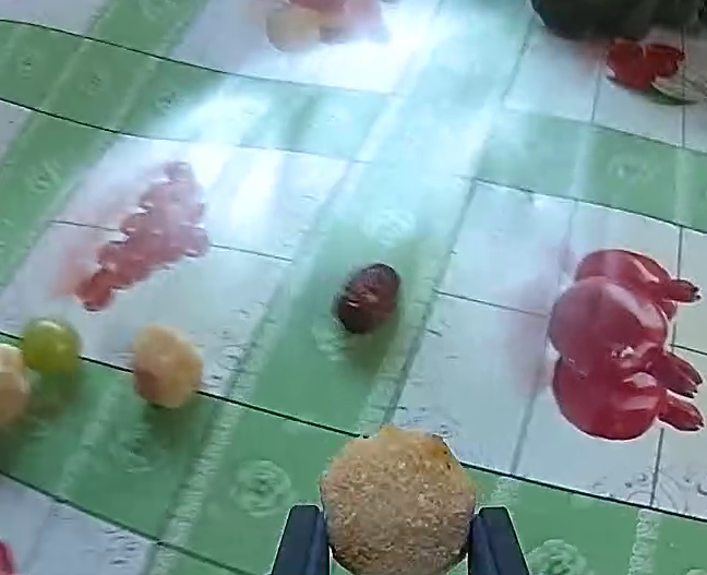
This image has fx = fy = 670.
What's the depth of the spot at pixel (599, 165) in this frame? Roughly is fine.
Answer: 306 millimetres
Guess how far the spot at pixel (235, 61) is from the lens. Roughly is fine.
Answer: 386 millimetres
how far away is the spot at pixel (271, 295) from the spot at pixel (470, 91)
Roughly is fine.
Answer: 164 millimetres
